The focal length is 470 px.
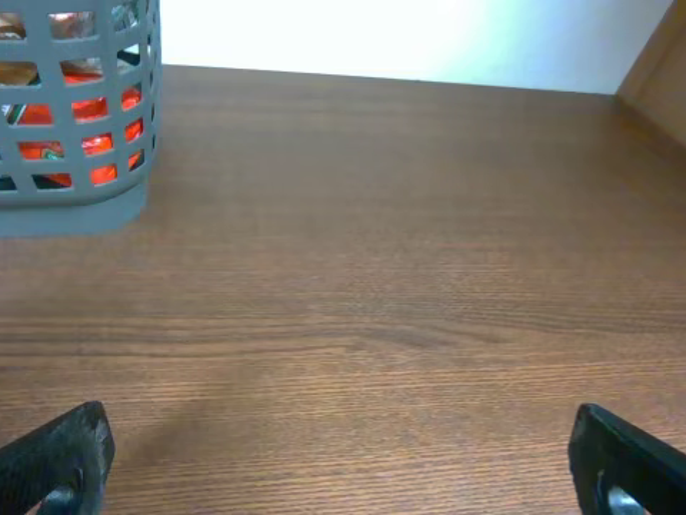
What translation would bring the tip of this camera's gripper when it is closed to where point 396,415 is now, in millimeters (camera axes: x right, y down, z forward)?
(30, 53, 162)

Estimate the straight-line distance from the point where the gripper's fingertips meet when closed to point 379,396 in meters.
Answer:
0.176

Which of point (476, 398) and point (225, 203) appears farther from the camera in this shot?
point (225, 203)

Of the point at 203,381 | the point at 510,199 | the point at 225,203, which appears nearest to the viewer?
the point at 203,381

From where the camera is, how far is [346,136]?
0.481 meters

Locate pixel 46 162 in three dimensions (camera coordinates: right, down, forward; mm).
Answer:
(-173, -56, 268)

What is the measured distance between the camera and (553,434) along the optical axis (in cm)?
26.2

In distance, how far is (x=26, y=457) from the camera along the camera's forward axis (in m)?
0.070

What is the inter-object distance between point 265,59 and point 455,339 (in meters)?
0.433

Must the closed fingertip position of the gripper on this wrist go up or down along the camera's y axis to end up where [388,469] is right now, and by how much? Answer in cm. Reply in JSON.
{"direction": "down", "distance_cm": 7.3}

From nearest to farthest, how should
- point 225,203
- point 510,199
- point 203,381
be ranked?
point 203,381, point 225,203, point 510,199

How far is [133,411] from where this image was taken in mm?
239

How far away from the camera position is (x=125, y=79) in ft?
0.856

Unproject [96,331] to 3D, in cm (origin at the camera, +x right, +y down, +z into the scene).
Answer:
(-14.4, 4.3, 27.0)

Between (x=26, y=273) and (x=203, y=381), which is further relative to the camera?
(x=26, y=273)

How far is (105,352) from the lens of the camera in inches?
10.27

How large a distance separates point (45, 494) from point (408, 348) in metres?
0.235

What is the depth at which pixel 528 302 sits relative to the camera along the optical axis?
337mm

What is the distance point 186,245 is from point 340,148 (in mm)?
198

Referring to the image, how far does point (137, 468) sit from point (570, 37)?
68.7cm

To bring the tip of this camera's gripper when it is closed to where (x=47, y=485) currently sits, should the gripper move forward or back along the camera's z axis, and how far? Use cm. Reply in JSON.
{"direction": "back", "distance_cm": 2.0}

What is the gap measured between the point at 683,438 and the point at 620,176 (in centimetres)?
31.7

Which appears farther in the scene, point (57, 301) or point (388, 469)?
point (57, 301)

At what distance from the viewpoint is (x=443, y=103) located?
0.577 m

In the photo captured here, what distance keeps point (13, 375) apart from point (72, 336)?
0.033m

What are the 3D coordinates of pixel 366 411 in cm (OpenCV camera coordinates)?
(1.3, 8.5, 25.6)

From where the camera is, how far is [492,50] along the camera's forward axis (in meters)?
0.608
